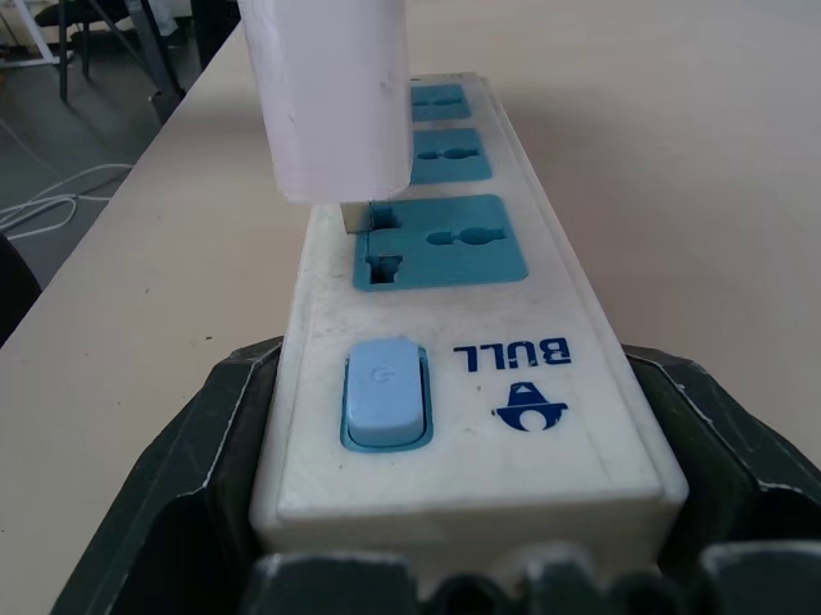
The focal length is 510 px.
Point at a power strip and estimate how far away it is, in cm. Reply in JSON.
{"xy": [450, 347], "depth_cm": 7.9}
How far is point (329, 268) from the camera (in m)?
0.097
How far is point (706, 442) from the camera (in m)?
0.063
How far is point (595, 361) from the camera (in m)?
0.075
